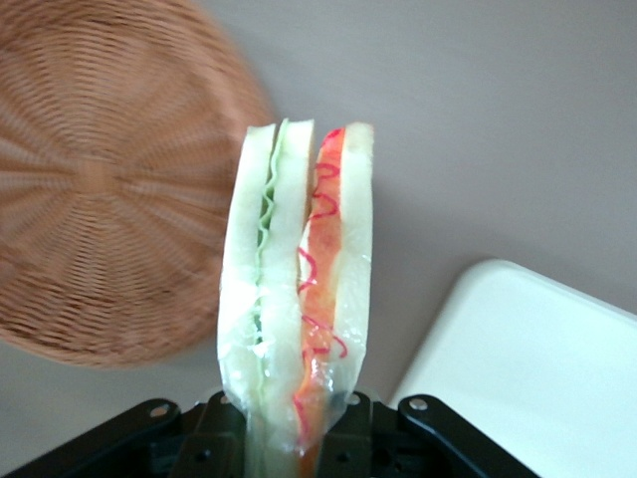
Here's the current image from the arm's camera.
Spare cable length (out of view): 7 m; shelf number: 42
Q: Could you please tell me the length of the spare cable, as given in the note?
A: 7 m
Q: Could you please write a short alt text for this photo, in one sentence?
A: A robot gripper holds a plastic-wrapped sandwich above a grey surface with a woven basket and a white object.
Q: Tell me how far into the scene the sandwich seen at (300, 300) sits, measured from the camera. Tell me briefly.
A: It's 105 millimetres away.
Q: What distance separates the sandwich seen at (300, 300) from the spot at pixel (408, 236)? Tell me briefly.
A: About 231 millimetres, straight-line.
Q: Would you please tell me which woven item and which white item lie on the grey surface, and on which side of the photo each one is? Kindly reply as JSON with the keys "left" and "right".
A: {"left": "round woven basket", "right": "white object with rounded corners"}
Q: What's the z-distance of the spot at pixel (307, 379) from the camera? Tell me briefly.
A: 101 millimetres, roughly.
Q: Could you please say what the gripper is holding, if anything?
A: A sandwich in clear plastic
